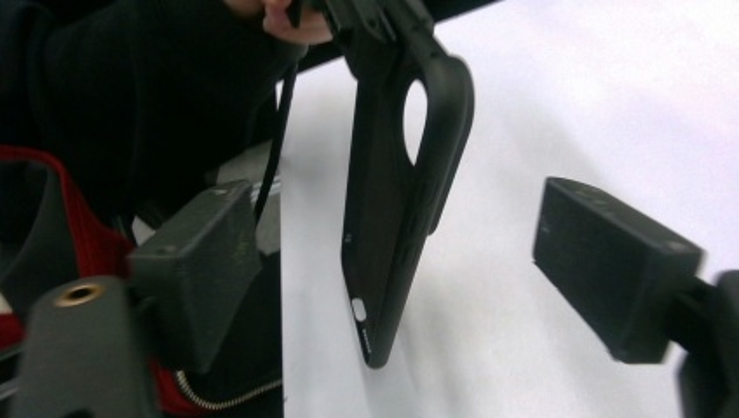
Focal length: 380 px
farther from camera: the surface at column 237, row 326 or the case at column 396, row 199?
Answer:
The surface at column 237, row 326
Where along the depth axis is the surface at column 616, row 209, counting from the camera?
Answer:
8.2 cm
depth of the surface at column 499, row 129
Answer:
33.5 cm
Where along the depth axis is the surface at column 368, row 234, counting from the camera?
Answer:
18.4 cm
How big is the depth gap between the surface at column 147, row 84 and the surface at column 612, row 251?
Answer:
18.8 cm
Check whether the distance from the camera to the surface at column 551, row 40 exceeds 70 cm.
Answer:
Nope
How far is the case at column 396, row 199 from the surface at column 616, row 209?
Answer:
7.2 cm
